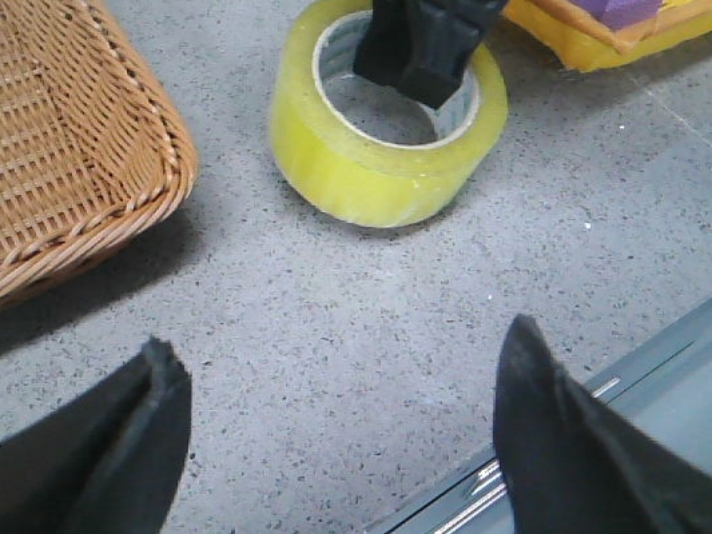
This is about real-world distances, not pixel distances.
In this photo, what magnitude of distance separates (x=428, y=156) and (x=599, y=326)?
0.119 meters

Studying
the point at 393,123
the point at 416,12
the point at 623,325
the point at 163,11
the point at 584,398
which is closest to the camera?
the point at 584,398

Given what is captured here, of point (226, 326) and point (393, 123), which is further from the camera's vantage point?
point (393, 123)

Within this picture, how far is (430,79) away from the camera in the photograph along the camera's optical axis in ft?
0.855

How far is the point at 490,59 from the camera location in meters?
0.335

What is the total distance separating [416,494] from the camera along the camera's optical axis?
0.911 feet

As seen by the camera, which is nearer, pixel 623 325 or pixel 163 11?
pixel 623 325

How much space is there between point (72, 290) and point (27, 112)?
115 mm

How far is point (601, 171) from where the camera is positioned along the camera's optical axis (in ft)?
1.244

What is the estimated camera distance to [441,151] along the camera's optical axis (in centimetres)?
31.0

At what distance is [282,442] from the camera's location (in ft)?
0.940

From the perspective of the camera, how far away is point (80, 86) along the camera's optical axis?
13.52 inches

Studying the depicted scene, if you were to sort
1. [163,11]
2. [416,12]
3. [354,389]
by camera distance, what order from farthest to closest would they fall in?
[163,11] → [354,389] → [416,12]

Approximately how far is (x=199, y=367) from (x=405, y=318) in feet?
0.328

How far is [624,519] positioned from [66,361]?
0.278 meters

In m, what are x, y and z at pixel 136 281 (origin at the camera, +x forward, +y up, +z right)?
(0.325, -0.007, -0.108)

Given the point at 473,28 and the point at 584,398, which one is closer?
the point at 584,398

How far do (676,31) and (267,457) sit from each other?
32.1 cm

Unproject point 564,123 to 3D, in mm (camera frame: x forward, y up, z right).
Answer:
(398, 88, 127)

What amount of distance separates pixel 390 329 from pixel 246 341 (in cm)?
6.9

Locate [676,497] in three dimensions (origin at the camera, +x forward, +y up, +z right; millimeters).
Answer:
(72, -25, 34)

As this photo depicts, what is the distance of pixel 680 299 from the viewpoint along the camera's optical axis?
1.100ft

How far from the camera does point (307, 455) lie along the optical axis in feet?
0.932
